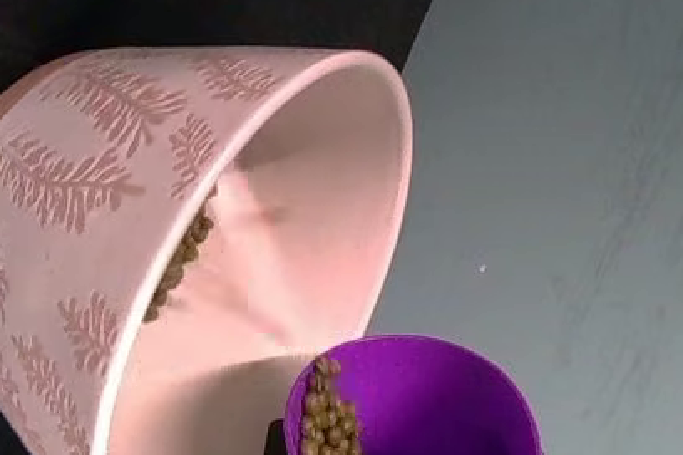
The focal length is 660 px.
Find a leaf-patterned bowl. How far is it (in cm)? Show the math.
Pixel: (74, 189)
Edge pixels: (18, 432), (299, 49)
Apparent size = √((299 - 18)² + (432 - 49)²) = 475 px
Physical size ≈ 9.7 cm
Distance = focal length × physical size / apparent size = 660 × 9.7 / 475 = 13.5 cm
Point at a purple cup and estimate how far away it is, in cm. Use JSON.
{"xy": [449, 437], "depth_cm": 15.9}
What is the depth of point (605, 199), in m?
0.621
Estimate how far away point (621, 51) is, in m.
0.640
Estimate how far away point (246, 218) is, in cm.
23.1
